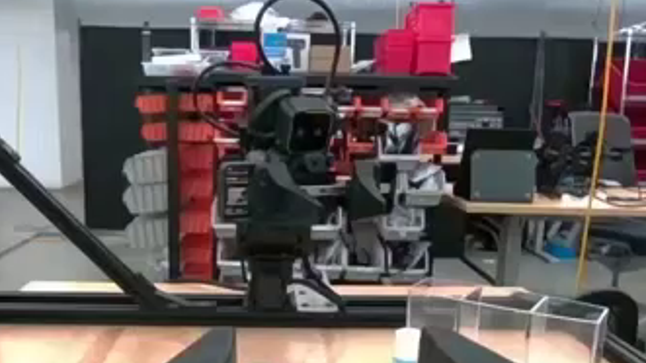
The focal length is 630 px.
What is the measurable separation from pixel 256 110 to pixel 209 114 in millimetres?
1929

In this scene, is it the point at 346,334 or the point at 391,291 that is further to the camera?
the point at 391,291

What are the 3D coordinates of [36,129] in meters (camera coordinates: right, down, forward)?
(-2.186, -0.395, 4.657)

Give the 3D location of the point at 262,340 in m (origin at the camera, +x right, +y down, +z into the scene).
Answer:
(-0.070, 0.181, 0.701)

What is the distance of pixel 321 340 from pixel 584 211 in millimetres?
1795

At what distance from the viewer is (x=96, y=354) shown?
24.97 inches

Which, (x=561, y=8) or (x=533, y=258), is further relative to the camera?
(x=561, y=8)

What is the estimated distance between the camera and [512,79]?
15.066 feet

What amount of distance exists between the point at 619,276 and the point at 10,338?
3.472 metres

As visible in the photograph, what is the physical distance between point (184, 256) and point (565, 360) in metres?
2.355

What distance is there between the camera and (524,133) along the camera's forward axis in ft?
7.751

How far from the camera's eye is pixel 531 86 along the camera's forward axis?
4.600m

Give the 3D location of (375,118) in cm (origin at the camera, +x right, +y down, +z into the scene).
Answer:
(17.8, -21.8, 227.4)

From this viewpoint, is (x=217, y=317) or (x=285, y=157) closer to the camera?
(x=285, y=157)

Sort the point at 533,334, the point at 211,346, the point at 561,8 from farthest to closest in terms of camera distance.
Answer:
the point at 561,8 → the point at 533,334 → the point at 211,346

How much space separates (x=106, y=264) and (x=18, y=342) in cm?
13.1

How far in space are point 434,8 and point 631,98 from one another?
9.137 ft

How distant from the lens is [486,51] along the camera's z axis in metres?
4.588

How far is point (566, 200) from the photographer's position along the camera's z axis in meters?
2.383

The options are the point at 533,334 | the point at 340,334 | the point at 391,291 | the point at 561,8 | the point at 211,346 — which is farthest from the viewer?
the point at 561,8

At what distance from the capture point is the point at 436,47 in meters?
2.288

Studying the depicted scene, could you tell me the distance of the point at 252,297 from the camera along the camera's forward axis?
0.756 metres

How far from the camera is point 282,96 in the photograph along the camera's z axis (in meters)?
0.645
